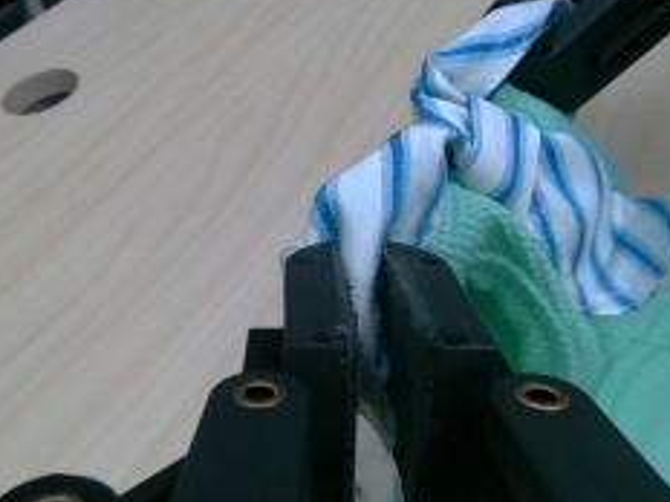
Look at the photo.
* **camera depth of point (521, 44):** 16.1cm.
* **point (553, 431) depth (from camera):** 6.5cm.
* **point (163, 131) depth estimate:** 34.2cm.
